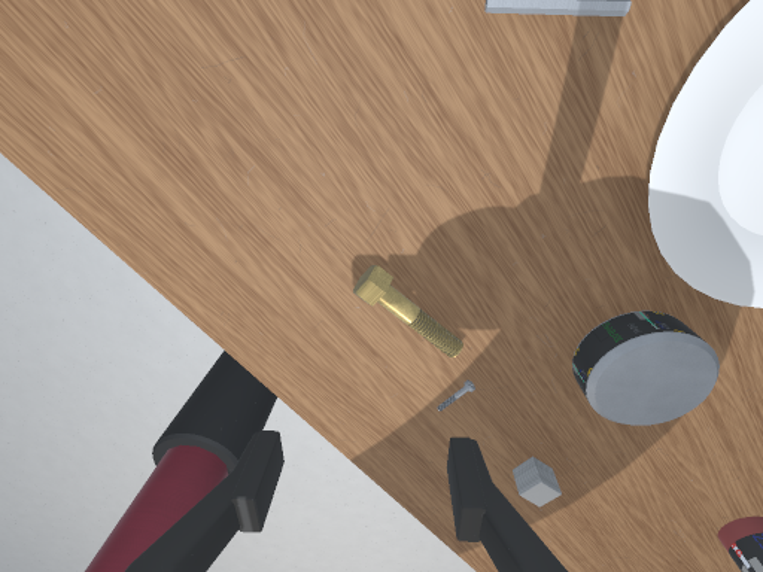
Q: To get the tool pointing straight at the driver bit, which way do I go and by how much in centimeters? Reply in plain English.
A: 9.2 cm to the right and 16.8 cm up to line up with the driver bit.
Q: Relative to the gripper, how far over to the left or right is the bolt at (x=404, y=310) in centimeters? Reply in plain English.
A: For the bolt at (x=404, y=310): 1.8 cm to the right.
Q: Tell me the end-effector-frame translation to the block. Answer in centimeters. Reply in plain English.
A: Head 14.1 cm to the right, 17.8 cm down and 12.3 cm forward.
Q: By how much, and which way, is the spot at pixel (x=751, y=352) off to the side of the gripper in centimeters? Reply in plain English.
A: Roughly 28.1 cm to the right.
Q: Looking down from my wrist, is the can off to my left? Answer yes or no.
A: No
